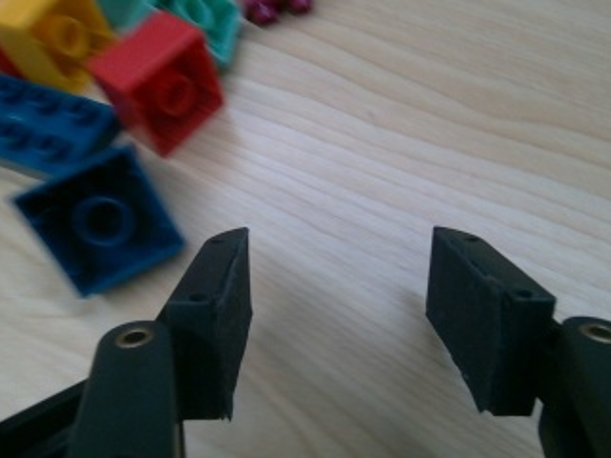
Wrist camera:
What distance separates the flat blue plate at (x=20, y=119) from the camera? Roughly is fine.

6 in

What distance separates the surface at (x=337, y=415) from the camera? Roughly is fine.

4 in

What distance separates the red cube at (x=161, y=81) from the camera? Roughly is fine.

5 in

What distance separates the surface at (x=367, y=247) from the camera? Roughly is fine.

5 in

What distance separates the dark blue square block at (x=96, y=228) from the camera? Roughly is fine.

5 in

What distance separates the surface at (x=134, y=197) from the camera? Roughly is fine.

5 in

